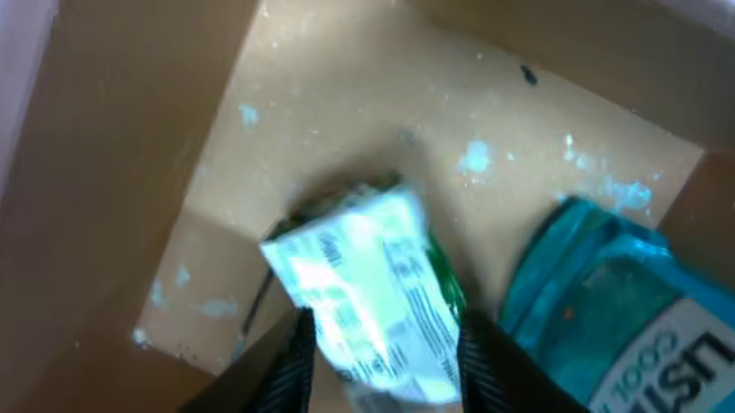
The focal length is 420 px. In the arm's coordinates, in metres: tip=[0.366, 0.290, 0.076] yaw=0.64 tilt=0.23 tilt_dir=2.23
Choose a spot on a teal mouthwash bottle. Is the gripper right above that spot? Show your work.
Teal mouthwash bottle: at (644, 339)
Going straight down, the gripper lands at: (380, 250)
Gap right in the image ≈ 0.063 m
Gap up in the image ≈ -0.004 m
Image right, in the arm's axes = (cos(yaw), sin(yaw)) = (cos(0.64), sin(0.64)) = (0.802, 0.597)
Image up, in the arm's axes = (-sin(yaw), cos(yaw)) = (-0.597, 0.802)
Move = gap right * image right + gap up * image up = 0.063 * (0.802, 0.597) + (-0.004) * (-0.597, 0.802) = (0.053, 0.034) m
Target = tip + move = (0.366, 0.290) + (0.053, 0.034) = (0.419, 0.324) m
Length of the move = sqrt(0.053^2 + 0.034^2) = 0.063 m
Lined up (within 0.02 m)? 0.063 >= 0.02, so no
